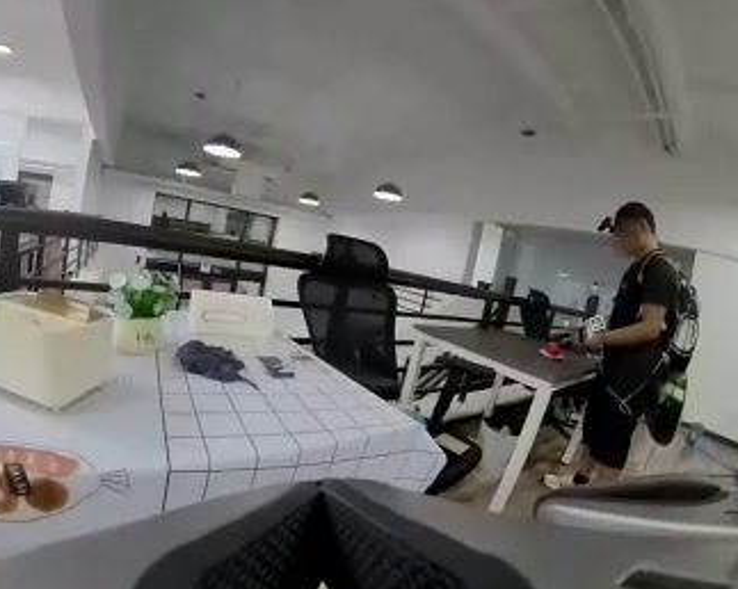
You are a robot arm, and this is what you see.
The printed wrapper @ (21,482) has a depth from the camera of 0.7 feet.
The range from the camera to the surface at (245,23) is 8.8 feet.
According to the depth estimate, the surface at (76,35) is 4.3 feet from the camera.
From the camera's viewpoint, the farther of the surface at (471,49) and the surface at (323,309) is the surface at (471,49).
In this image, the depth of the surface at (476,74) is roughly 11.4 feet.
